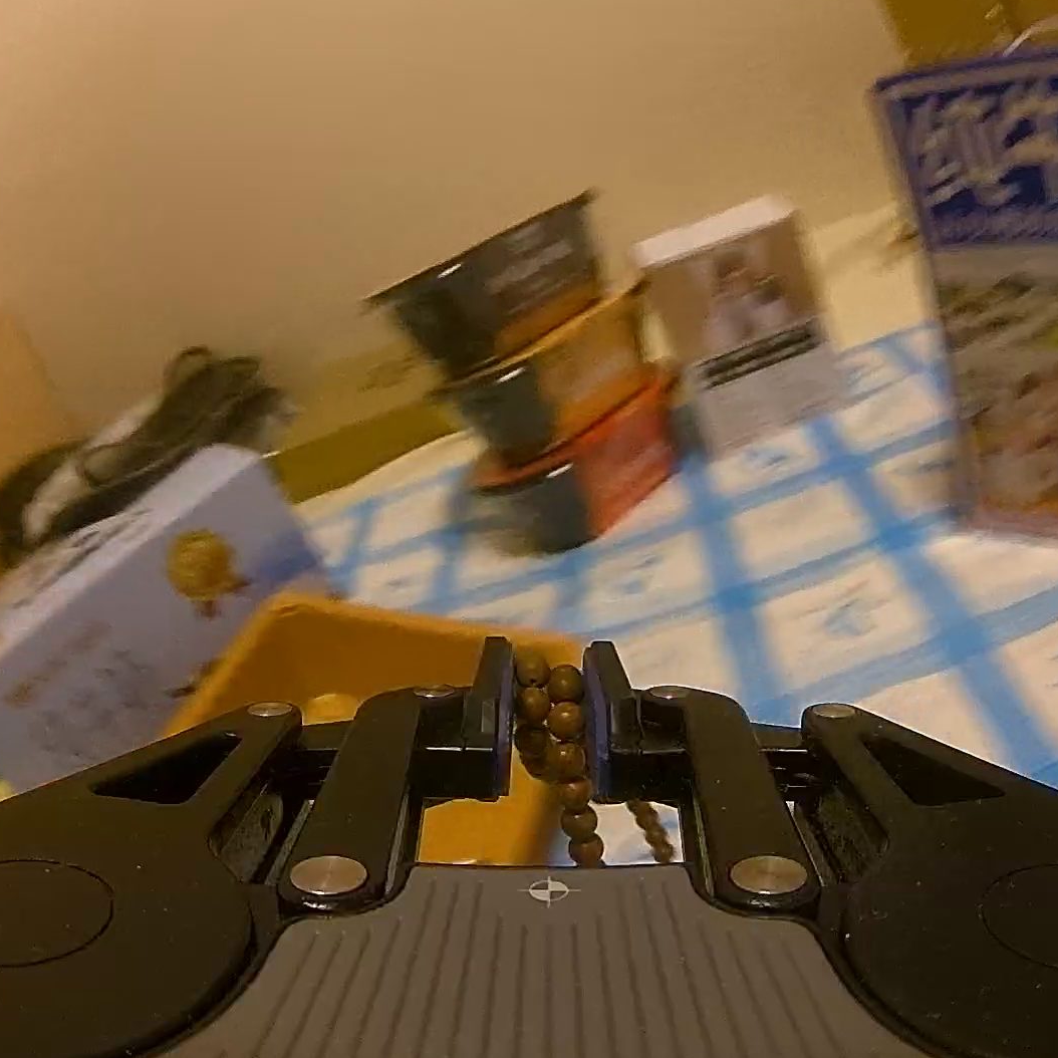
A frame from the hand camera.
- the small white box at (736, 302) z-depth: 23 inches.
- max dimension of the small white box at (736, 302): 7 inches.
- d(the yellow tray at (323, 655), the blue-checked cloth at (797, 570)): 12 inches.
